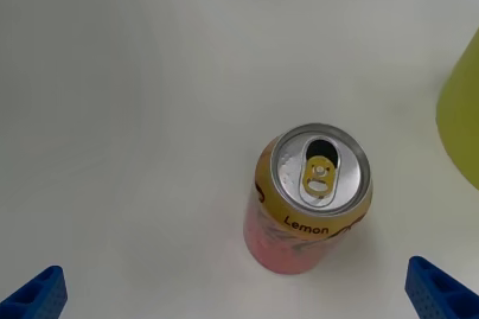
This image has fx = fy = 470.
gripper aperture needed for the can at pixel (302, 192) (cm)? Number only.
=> 6.0
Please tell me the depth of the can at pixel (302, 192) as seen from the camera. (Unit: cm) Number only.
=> 24.2
